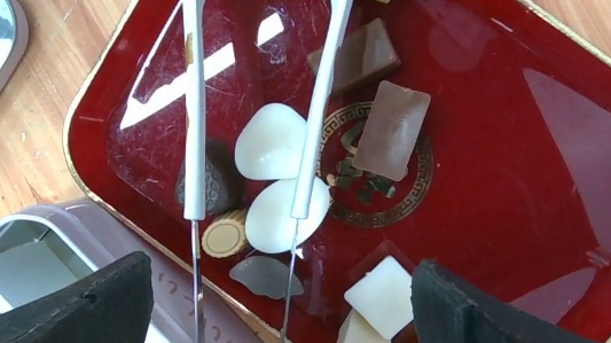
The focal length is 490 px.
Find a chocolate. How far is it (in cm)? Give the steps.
Position in the image: (391, 133)
Edge pixels: (377, 174), (405, 88)
Span in the image = sqrt((405 - 377)**2 + (174 - 88)**2) = 90 px
Physical span ~ 3.6 cm
Depth = focal length * physical span / span in the image = 490 * 3.6 / 90 = 19.6 cm
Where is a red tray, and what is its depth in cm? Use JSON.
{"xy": [563, 199], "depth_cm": 21.0}
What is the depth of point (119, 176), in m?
0.231
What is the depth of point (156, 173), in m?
0.229
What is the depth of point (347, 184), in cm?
21.9
